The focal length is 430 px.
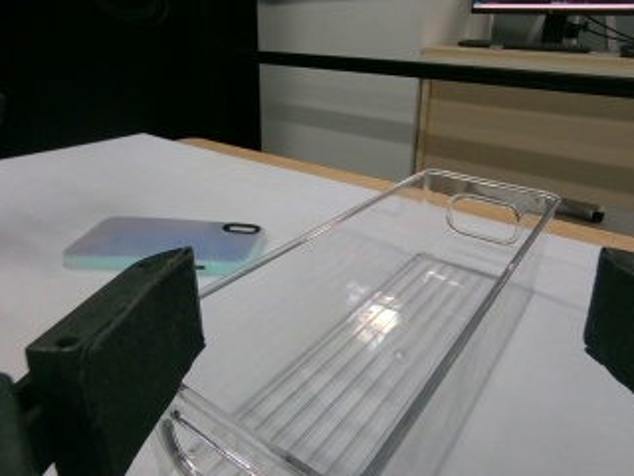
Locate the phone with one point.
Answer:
(167,242)

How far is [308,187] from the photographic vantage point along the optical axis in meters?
0.503

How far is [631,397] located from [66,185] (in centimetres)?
55.4

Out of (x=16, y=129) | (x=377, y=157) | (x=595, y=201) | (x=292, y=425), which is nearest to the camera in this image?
(x=292, y=425)

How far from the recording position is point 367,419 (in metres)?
0.202

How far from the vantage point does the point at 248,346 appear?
207mm

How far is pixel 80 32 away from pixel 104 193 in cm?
90.0

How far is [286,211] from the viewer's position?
44.1 centimetres

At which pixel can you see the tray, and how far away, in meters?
[409, 336], 0.256 meters

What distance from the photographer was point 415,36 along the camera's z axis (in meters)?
1.355

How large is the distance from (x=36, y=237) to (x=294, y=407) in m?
0.299

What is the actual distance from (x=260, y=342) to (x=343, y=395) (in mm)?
50

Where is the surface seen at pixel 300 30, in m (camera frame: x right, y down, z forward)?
(-0.058, -0.754, 1.570)

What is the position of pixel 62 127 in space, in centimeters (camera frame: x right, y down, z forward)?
(-67.0, -29.2, 119.4)

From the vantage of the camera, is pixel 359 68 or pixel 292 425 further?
pixel 359 68

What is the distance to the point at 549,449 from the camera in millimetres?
183

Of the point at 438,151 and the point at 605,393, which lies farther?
the point at 438,151

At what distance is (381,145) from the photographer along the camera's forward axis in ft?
5.295

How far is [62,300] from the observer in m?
0.299
